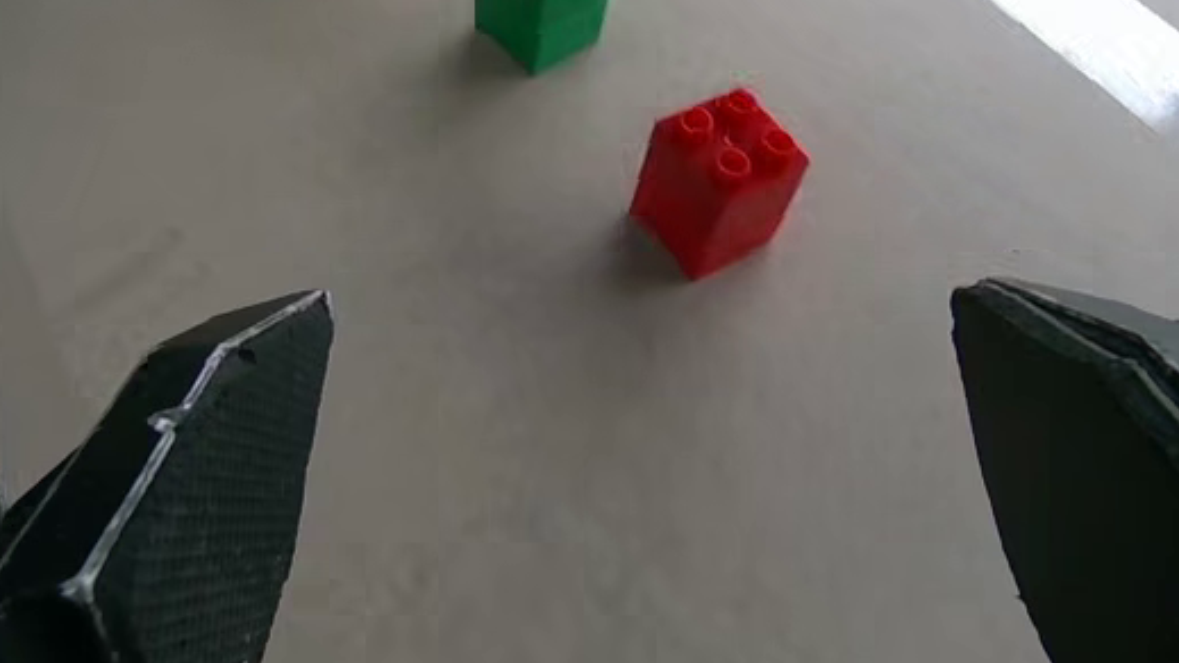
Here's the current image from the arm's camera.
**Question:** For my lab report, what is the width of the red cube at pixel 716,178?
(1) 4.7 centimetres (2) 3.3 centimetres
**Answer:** 1

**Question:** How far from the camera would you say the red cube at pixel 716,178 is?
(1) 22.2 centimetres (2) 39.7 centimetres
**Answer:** 1

